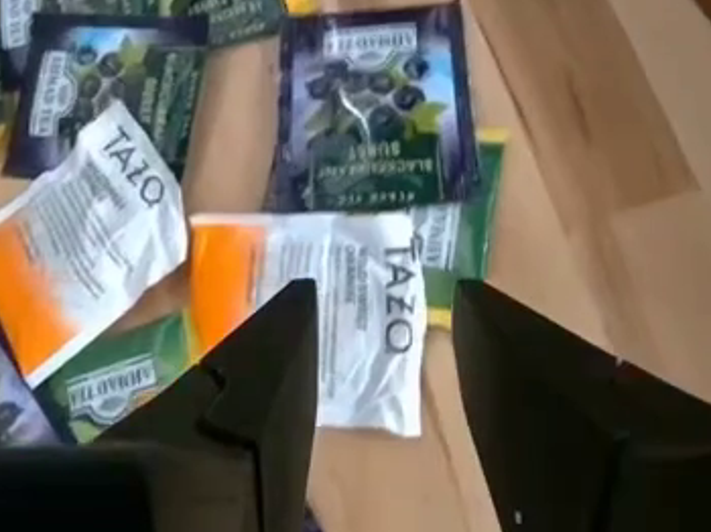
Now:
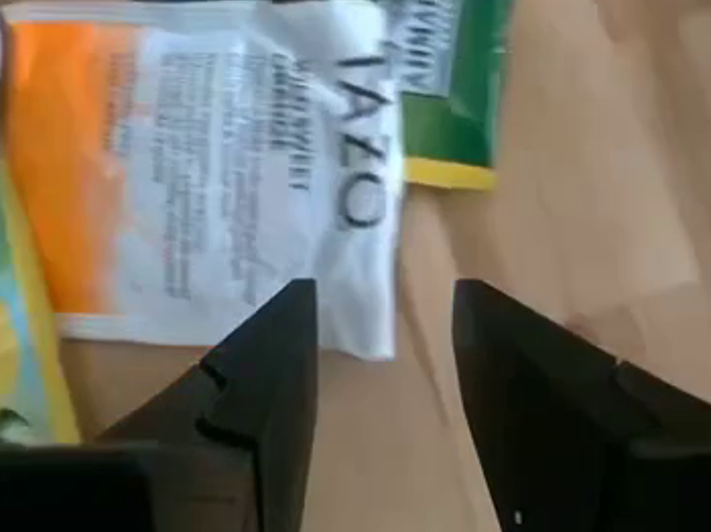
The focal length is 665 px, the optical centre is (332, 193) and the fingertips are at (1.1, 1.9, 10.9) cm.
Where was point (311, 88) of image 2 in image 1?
[369, 266]
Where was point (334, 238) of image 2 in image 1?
[382, 358]
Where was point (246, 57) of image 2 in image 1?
[330, 247]
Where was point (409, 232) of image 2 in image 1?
[429, 356]
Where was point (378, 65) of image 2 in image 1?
[409, 252]
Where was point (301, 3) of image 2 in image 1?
[364, 214]
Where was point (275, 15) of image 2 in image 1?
[348, 222]
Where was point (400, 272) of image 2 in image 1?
[424, 380]
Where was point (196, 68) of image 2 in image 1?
[300, 253]
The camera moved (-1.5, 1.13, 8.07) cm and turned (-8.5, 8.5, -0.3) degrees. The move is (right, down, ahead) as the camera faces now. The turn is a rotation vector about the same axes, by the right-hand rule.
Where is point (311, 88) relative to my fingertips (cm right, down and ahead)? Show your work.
In image 1: (369, 266)
Lens distortion: small
Without the rotation = (369, 266) rotated by (8.5, -8.5, 0.3) degrees = (270, 167)
Parallax in y = 167 - 88 = 79 px
Pixels from centre = 167 - 193 = -26 px
Depth = (focal length * move down - pixels from centre * move ahead) / parallax = (665 * 1.13 - (-26) * 8.07) / 79 = (751.45 - (-209.82)) / 79 = 961.27 / 79 = 12.2 cm
Right of the camera = (x - centre x) * depth / focal length = (311 - 332) * 12.2 / 665 = -0.4 cm
Down from the camera = (y - centre y) * depth / focal length = (88 - 193) * 12.2 / 665 = -1.9 cm
From the fingertips = (right, down, depth) - fingertips = (-0.4, -1.9, 12.2) - (1.1, 1.9, 10.9) = (-1.5, -3.8, 1.3) cm
Is that point where the fingertips would close? no
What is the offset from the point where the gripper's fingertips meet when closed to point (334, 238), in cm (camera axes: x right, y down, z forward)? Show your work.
In image 1: (382, 358)
Lens distortion: small
Without the rotation = (382, 358) rotated by (8.5, -8.5, 0.3) degrees = (282, 256)
Parallax in x = 282 - 334 = -52 px
Pixels from centre = 282 - 332 = -50 px
Depth = (focal length * move right - pixels from centre * move ahead) / parallax = (665 * (-1.5) - (-50) * 8.07) / (-52) = (-997.5 - (-403.5)) / (-52) = -594 / (-52) = 11.4 cm
Right of the camera = (x - centre x) * depth / focal length = (334 - 332) * 11.4 / 665 = 0.0 cm
Down from the camera = (y - centre y) * depth / focal length = (238 - 193) * 11.4 / 665 = 0.8 cm
From the fingertips = (right, down, depth) - fingertips = (0.0, 0.8, 11.4) - (1.1, 1.9, 10.9) = (-1.1, -1.1, 0.5) cm
Is that point where the fingertips would close? maybe
